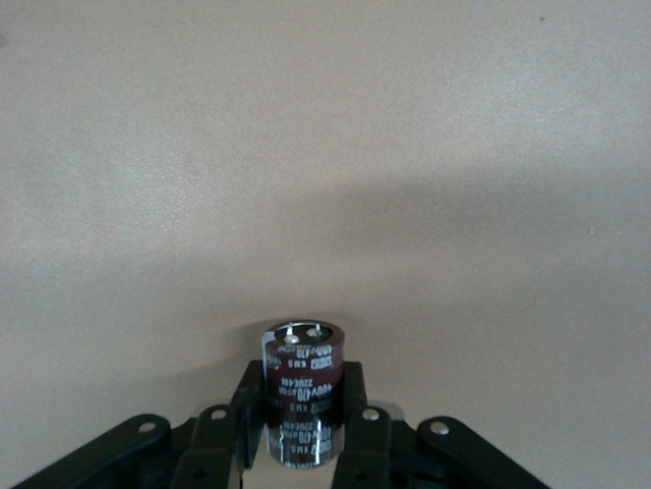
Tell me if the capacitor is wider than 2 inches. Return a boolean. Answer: false
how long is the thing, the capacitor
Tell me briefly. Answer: Around 2 inches long.
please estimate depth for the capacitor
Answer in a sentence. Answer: The depth is 5 inches.
